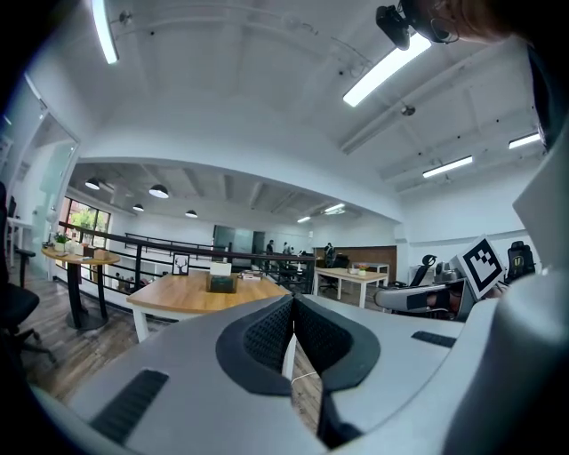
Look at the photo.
<question>Measured from the camera, is pixel (x=243, y=246) farther than pixel (x=305, y=331)?
1) No 2) Yes</question>
<answer>2) Yes</answer>
<question>Which would the camera see as farther away: pixel (x=411, y=189) or pixel (x=352, y=123)?
1) pixel (x=352, y=123) 2) pixel (x=411, y=189)</question>
<answer>2) pixel (x=411, y=189)</answer>
<question>At what distance from the camera does pixel (x=336, y=121) appear?
1) 2.3 m 2) 5.5 m 3) 8.5 m 4) 3.6 m</question>
<answer>1) 2.3 m</answer>
<question>What is the distance between the camera and pixel (x=305, y=290)?
1) 6.3 m 2) 3.7 m 3) 10.8 m 4) 2.2 m</question>
<answer>4) 2.2 m</answer>
<question>Taking depth into account, what's the distance between pixel (x=305, y=290) and pixel (x=189, y=172)?
1) 18.3 m 2) 9.8 m 3) 5.3 m 4) 2.8 m</question>
<answer>3) 5.3 m</answer>
<question>Is pixel (x=189, y=172) more distant from the camera than 1.7 m?
1) Yes 2) No</question>
<answer>1) Yes</answer>
<question>How far is pixel (x=411, y=189) to pixel (x=352, y=123)?
1) 3.1 m 2) 0.8 m 3) 1.2 m 4) 1.9 m</question>
<answer>1) 3.1 m</answer>
